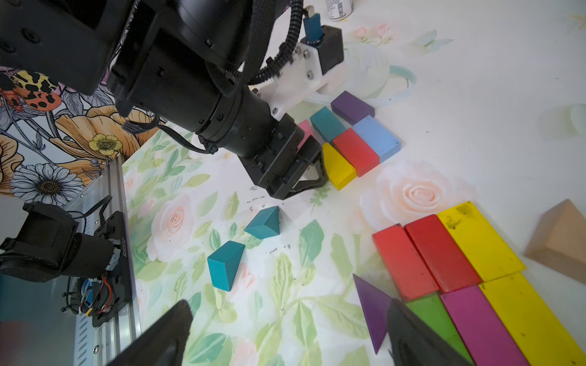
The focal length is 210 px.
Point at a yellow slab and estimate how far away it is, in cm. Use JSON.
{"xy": [495, 262], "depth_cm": 16.3}
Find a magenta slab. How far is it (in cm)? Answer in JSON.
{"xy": [489, 342], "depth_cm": 14.7}
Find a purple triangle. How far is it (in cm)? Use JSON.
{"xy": [375, 300], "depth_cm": 17.2}
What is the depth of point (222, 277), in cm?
25.3
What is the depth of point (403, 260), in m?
0.19
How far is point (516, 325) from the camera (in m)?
0.14
